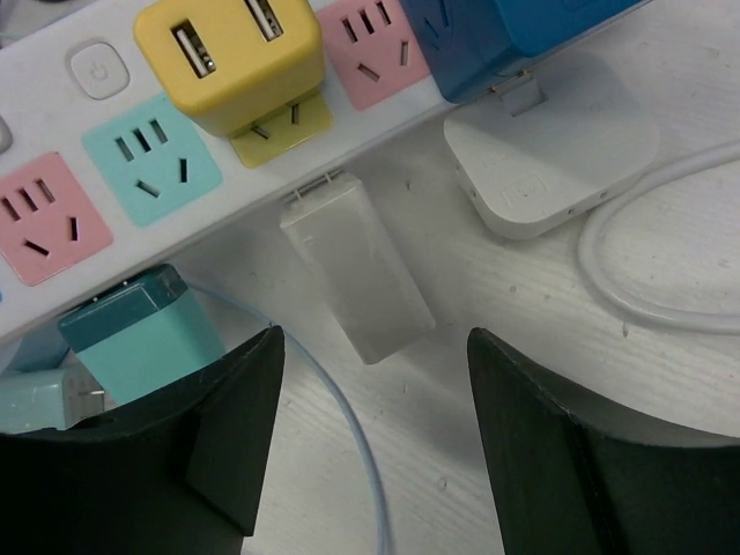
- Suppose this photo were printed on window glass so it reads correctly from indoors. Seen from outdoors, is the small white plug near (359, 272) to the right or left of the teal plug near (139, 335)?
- Left
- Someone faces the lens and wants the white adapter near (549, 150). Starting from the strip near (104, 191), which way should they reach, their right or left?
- Left
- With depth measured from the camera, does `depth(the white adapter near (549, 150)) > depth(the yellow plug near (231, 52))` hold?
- Yes
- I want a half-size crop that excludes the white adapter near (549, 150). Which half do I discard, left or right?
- Right
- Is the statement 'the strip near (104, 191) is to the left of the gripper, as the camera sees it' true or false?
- True
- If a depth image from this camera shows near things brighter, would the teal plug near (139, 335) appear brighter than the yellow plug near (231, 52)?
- No
